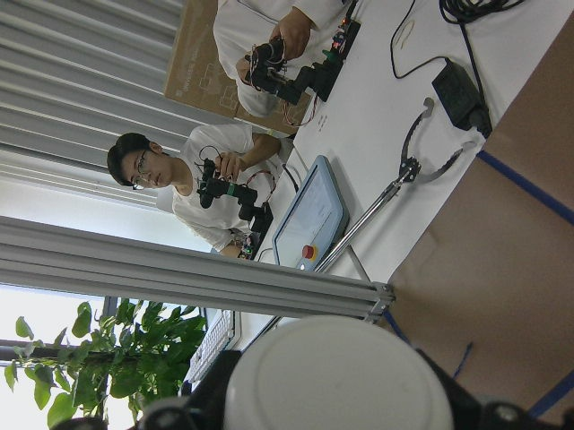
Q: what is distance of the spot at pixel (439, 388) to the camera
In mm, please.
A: Approximately 116 millimetres
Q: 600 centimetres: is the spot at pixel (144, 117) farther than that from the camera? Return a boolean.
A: False
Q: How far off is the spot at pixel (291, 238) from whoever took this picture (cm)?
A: Approximately 102.0 centimetres
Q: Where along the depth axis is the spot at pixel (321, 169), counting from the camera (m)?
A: Approximately 0.940 metres
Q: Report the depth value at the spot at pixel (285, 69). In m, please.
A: Approximately 1.200 metres
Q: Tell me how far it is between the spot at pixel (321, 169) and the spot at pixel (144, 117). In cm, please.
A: Approximately 270.5 centimetres
